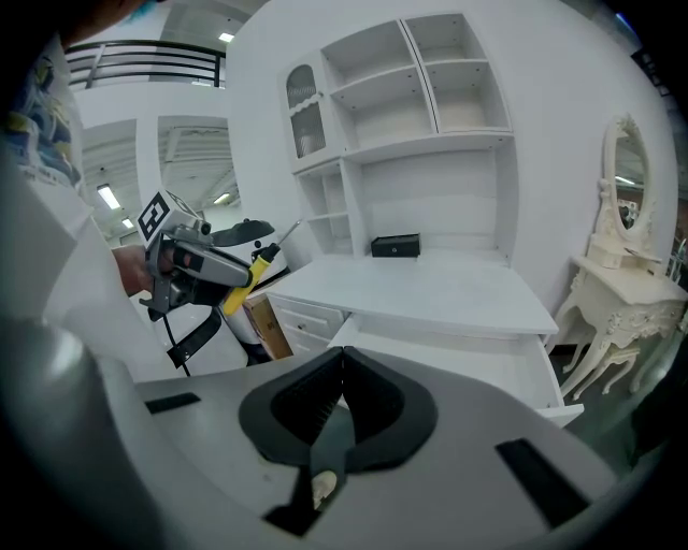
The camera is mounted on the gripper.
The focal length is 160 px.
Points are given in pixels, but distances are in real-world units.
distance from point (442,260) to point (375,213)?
452 mm
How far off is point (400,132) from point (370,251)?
659 mm
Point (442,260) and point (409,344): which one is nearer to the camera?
point (409,344)
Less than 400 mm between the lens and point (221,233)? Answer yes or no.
no
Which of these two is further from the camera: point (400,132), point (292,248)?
point (292,248)
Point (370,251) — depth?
920 mm
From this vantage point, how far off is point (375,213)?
893 mm
